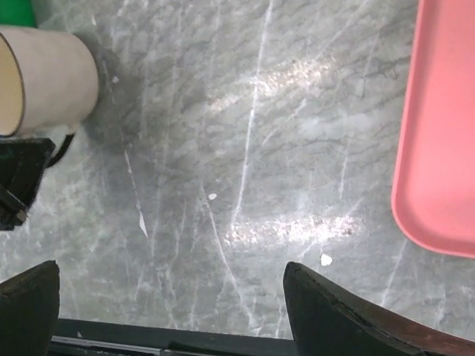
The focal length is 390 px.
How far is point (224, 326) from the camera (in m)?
0.374
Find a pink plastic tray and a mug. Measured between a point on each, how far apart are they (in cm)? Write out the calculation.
Pink plastic tray: pixel (443, 193), depth ≈ 24.6 cm
Mug: pixel (31, 79), depth ≈ 30.2 cm
Gap across the image ≈ 29.9 cm
Depth gap = 30.2 - 24.6 = 5.6 cm
Straight-line distance = √(gap across the image² + depth gap²) = √(29.9² + 5.6²) = 30.4 cm
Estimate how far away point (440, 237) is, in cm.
25.3
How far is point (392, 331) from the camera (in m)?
0.081
